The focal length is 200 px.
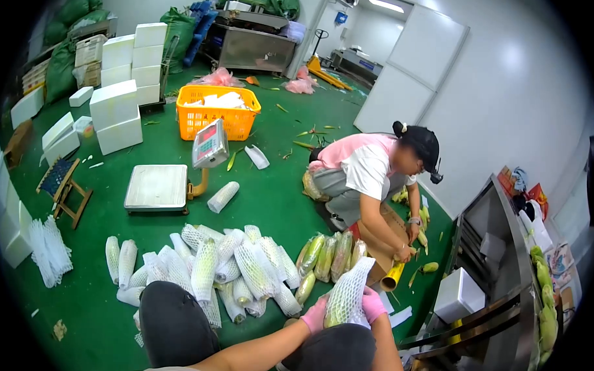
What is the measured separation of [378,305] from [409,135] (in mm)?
726

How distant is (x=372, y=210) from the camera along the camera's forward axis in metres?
0.784

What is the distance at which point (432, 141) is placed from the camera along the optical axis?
2.317ft

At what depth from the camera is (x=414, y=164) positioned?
78.1 centimetres

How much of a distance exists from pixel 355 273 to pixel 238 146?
1.214 m

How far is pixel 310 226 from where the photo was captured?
1.110 meters

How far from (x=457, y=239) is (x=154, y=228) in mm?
2166

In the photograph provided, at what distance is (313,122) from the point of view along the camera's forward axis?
2.234m

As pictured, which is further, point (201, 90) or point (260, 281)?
point (201, 90)

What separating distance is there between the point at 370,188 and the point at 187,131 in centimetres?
123.0

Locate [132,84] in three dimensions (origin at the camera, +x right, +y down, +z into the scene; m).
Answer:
(-1.031, -0.626, 0.806)

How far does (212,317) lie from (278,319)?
10.73 inches

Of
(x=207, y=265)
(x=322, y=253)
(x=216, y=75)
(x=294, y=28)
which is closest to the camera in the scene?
(x=207, y=265)

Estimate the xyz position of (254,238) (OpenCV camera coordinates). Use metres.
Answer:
(-0.194, 0.241, 0.880)

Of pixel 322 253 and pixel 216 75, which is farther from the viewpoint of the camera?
pixel 216 75

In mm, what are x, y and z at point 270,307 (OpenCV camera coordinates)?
(-108, 503, 711)

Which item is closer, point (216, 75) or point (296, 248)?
point (296, 248)

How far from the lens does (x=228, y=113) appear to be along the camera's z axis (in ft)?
4.033

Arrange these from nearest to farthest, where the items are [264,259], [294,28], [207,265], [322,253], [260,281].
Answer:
1. [207,265]
2. [260,281]
3. [264,259]
4. [322,253]
5. [294,28]

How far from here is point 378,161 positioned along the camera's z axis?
0.813 m

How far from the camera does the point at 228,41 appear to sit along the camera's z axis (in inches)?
79.73

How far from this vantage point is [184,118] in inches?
44.77

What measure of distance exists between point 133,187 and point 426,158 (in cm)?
135.8
